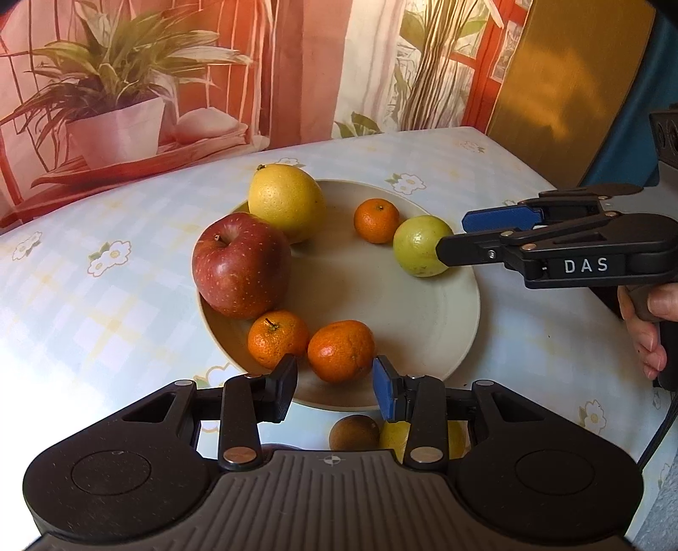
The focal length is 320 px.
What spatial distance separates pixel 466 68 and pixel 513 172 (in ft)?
0.79

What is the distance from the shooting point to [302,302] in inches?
8.47

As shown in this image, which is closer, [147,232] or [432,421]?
[432,421]

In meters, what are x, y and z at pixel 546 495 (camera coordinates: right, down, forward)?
(0.041, 0.040, 0.040)

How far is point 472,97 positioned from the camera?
51.3 centimetres

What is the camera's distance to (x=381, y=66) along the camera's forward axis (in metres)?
0.41

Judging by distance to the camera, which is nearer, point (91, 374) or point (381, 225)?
point (91, 374)

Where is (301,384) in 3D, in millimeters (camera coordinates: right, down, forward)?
(-17, 54, 171)

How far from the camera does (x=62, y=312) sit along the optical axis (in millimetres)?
185

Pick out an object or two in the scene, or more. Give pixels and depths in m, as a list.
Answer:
- plate (445,321): 0.213 m

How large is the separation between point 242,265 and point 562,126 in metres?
0.76

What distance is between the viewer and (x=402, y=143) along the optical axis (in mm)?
398

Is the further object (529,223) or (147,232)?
(147,232)

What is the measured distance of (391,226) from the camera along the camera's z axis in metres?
0.24

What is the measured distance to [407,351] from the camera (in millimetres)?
201

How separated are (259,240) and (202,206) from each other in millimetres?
144

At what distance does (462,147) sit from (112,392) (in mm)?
513

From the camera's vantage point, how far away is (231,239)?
16.8cm
